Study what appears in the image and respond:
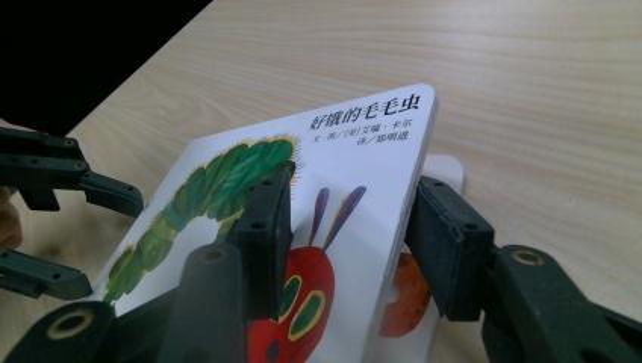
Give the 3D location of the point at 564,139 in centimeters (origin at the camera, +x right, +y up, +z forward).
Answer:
(9.8, 1.7, 13.2)

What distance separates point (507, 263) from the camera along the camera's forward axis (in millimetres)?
65

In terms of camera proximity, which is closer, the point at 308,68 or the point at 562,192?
the point at 562,192

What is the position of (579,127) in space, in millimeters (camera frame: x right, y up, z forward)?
(104, 21, 132)

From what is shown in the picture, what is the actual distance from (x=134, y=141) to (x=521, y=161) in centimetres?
32.0

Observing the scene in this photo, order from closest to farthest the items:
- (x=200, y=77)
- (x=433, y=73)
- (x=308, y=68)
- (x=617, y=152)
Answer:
(x=617, y=152) < (x=433, y=73) < (x=308, y=68) < (x=200, y=77)

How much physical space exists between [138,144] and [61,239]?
0.100 m

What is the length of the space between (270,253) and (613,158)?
130 mm

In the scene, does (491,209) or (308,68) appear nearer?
(491,209)

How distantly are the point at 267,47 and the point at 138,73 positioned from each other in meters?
0.236

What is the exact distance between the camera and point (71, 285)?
16.4 centimetres

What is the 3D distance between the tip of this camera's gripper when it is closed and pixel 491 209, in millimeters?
60

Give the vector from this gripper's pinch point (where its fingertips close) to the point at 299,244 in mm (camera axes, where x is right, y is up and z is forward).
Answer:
(-15, -12, -14)

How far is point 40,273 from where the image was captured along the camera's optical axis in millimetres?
159

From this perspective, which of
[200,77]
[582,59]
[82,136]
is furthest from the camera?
[82,136]

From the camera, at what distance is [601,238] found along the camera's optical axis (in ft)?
0.350

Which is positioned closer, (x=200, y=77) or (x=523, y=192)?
(x=523, y=192)

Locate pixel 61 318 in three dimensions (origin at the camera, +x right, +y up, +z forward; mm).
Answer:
(-42, -22, 53)

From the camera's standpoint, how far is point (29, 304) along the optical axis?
232 mm

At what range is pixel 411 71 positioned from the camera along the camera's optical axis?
19.7 cm

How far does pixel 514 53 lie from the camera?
0.169 metres

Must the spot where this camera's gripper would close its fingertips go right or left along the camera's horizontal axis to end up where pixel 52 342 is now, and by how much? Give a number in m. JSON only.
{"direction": "left", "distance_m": 0.049}

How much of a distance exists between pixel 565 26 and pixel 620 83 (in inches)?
1.91

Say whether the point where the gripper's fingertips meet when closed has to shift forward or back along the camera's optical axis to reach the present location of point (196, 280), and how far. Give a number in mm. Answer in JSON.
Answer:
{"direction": "back", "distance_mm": 52}

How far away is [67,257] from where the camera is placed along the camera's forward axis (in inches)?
9.69

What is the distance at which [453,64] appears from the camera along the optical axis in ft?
0.605

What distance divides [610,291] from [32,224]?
0.415 metres
